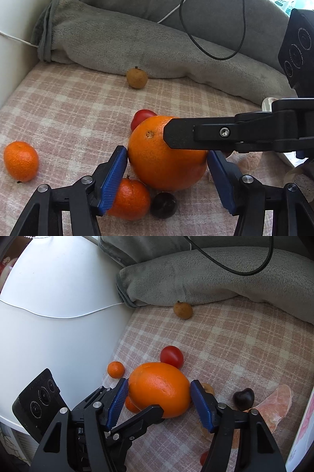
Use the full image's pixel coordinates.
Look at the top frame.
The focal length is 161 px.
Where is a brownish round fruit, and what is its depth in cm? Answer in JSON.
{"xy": [136, 77], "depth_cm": 20.5}
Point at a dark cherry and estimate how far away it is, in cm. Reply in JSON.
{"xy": [163, 204], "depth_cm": 11.3}
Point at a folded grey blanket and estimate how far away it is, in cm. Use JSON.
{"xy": [144, 37], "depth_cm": 22.4}
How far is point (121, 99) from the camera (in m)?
0.198
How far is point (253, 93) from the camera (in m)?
0.278
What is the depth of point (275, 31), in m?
0.236
